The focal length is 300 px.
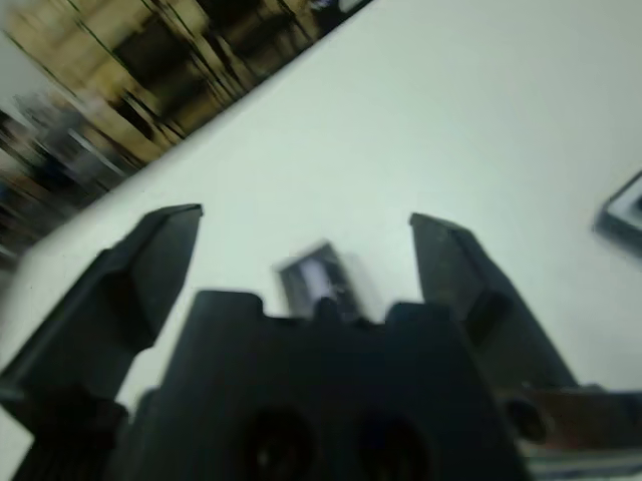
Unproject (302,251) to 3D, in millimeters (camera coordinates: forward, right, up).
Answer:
(302, -4, -9)

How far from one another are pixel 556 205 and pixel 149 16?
2.479 m

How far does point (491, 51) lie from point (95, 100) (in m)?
2.566

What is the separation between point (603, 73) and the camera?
240mm

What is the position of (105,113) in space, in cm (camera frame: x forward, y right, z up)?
(213.6, -145.8, 93.8)

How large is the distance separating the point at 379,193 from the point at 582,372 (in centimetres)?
19.7

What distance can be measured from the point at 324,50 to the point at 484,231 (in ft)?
1.547

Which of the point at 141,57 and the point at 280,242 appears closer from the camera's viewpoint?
the point at 280,242

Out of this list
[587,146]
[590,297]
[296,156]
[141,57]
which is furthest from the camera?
[141,57]

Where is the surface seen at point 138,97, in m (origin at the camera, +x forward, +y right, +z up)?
(2.122, -1.206, 1.045)

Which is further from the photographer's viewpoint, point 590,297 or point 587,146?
point 587,146

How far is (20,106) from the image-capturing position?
2421mm

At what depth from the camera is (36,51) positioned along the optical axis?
1856mm

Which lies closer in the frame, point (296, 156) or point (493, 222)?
point (493, 222)

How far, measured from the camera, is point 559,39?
282mm

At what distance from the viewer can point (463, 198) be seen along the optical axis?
0.246 m

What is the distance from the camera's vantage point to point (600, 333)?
161mm

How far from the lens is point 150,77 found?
2059mm

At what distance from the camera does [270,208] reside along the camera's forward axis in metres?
0.364

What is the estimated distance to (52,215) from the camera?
9.470 feet

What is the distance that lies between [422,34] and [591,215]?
1.126 ft

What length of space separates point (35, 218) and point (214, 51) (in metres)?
2.402

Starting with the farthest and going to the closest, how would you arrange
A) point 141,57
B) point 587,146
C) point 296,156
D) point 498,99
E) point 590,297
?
point 141,57
point 296,156
point 498,99
point 587,146
point 590,297
